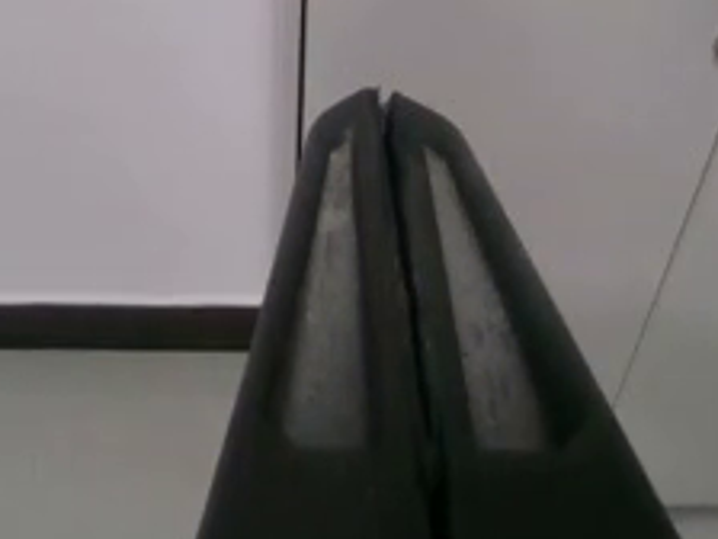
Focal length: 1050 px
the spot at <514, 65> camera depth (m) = 0.553
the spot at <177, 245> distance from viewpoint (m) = 1.040
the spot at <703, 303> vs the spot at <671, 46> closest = spot at <671, 46>
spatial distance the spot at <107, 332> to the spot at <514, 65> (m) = 0.684
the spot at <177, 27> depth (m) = 0.845
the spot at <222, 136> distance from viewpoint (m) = 0.937
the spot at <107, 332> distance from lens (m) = 1.116
